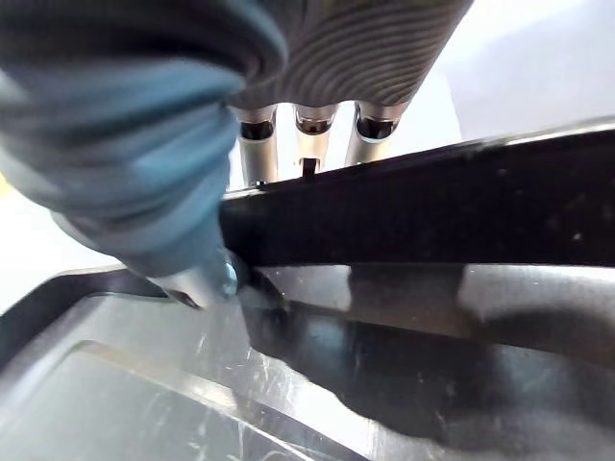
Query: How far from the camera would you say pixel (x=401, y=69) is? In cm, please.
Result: 7.7 centimetres
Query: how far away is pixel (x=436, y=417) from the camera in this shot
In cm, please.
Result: 7.8 centimetres
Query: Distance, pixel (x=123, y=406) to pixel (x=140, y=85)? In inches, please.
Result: 5.1 inches
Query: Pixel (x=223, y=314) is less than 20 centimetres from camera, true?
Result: yes
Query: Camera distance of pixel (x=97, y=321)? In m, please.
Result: 0.177 metres
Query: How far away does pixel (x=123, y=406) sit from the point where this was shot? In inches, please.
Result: 4.9 inches
